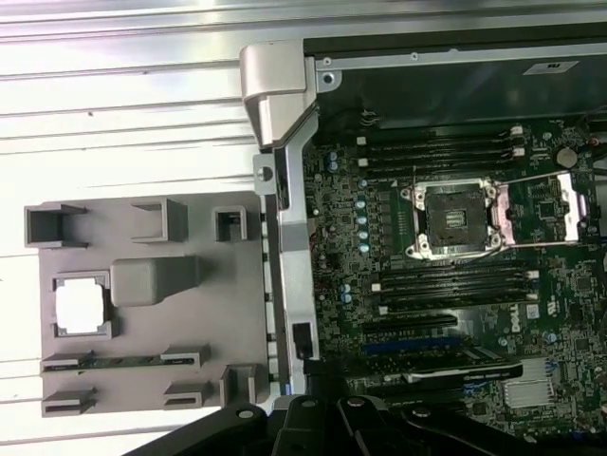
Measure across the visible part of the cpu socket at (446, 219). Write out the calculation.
Physical size ≈ 7.7 cm
Endpoints: (414, 222), (491, 216)
Size in the image = √((491 - 414)² + (222 - 216)²) = 77 px
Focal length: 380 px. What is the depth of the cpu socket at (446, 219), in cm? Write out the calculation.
Distance from the camera = focal length · physical size / size in the image = 380 · 7.7 / 77 = 38.0 cm
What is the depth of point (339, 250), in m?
0.359
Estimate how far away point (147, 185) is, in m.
0.376
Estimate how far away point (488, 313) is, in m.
0.359
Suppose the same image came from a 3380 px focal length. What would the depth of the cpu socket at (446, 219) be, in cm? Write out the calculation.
Distance from the camera = focal length · physical size / size in the image = 3380 · 7.7 / 77 = 338.0 cm
